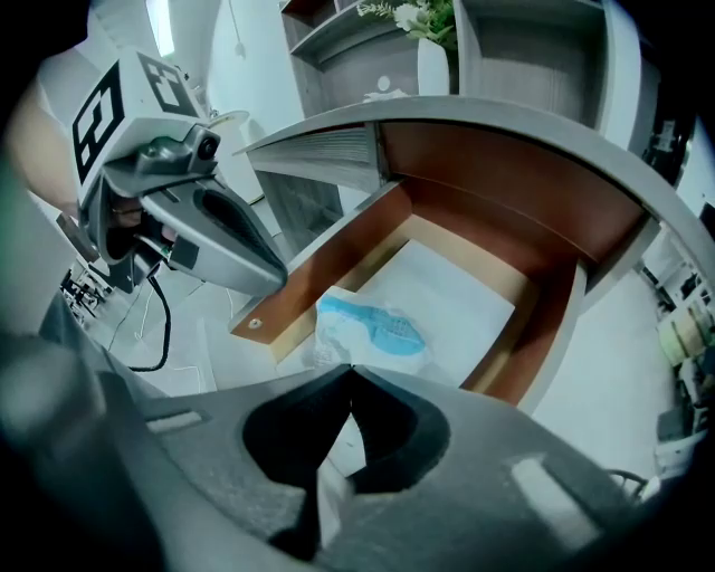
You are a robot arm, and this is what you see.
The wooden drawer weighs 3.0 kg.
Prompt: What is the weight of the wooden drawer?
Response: The wooden drawer weighs 3.0 kg.

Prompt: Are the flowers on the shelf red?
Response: No, the flowers on the shelf are white.

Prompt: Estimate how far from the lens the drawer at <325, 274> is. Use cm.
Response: 16.6 cm

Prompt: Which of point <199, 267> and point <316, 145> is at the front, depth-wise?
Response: Point <199, 267>

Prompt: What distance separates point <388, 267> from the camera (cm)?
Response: 16.3 cm

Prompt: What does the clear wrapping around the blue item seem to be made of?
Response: Thin clear plastic

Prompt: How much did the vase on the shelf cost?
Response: I can't tell the vase's price from the photo.

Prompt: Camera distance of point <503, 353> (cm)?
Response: 10.7 cm

